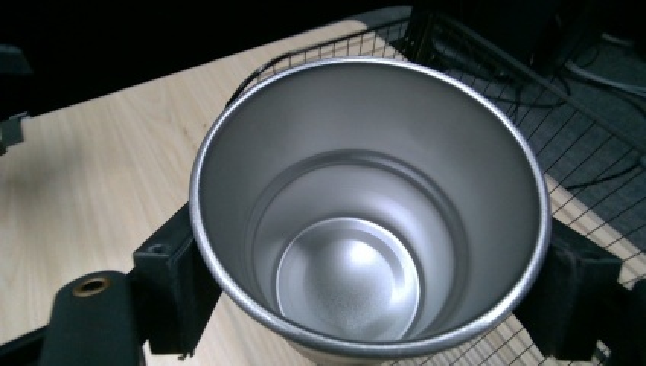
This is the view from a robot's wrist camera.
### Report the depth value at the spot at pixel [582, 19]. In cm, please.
134.0 cm

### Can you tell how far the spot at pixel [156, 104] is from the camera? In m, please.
0.433 m

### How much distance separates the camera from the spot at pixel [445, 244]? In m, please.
0.099 m

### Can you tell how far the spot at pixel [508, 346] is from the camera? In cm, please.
27.8 cm

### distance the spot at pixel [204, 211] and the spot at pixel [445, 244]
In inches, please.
2.8 in

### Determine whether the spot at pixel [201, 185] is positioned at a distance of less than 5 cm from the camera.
no

